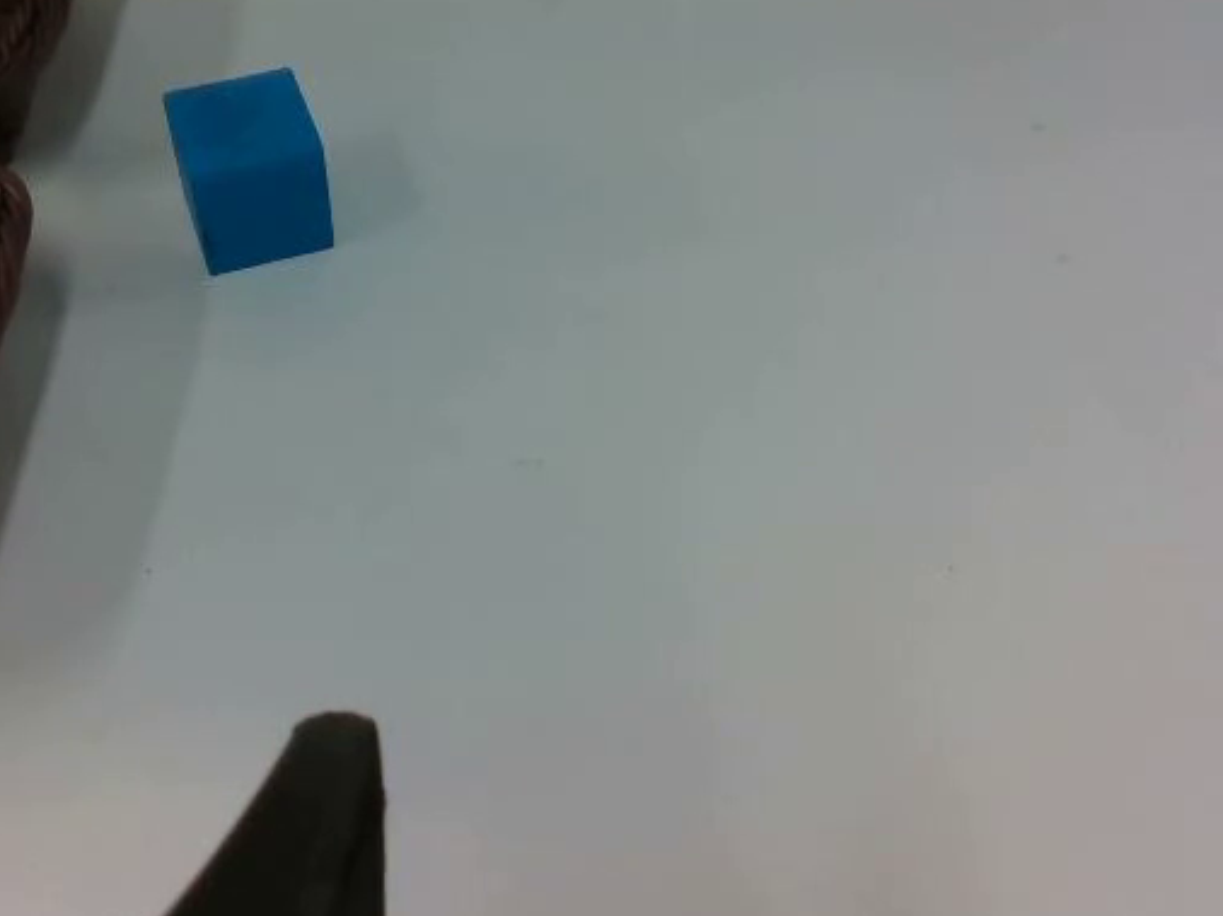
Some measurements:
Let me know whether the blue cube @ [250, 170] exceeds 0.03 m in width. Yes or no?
Yes
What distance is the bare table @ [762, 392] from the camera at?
0.503 m
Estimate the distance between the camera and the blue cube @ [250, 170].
0.514 m
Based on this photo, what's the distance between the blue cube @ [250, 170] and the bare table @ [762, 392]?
0.193 m
